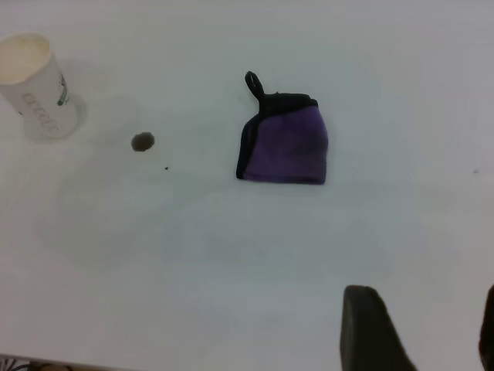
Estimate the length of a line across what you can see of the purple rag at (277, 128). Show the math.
Physical span ≈ 10.2 cm
Opposite edges: (244, 125), (326, 133)
Apparent span = √((326 - 244)² + (133 - 125)²) = 82 px
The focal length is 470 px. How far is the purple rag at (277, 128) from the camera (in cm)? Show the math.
Depth = focal length × physical span / apparent span = 470 × 10.2 / 82 = 58.5 cm
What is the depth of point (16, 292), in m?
0.522
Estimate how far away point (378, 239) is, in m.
0.512
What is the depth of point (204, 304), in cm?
49.3
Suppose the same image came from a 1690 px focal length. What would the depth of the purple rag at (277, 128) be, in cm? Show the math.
Depth = focal length × physical span / apparent span = 1690 × 10.2 / 82 = 210.2 cm
